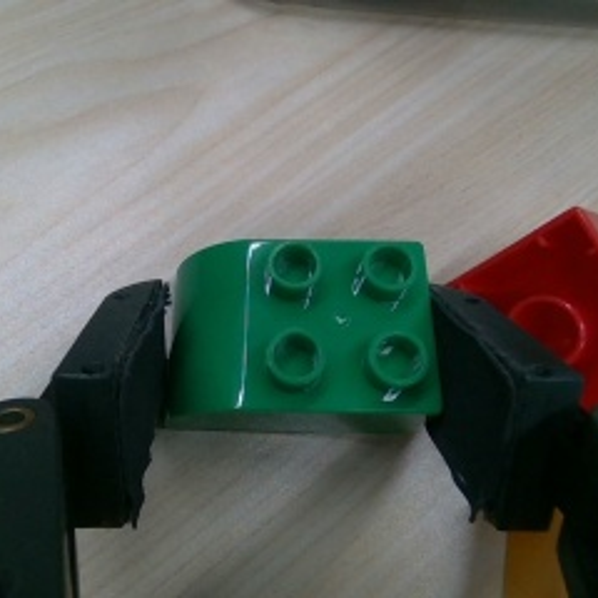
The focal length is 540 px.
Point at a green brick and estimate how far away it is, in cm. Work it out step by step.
Location: (305, 355)
Edge pixels: (174, 332), (431, 338)
Size in pixels = √((431 − 174)² + (338 − 332)²) = 257 px
Real size ≈ 4.1 cm
Distance = focal length × real size / size in pixels = 540 × 4.1 / 257 = 8.6 cm
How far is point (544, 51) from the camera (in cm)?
15.4
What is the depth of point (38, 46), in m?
0.143
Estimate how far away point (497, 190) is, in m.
0.134
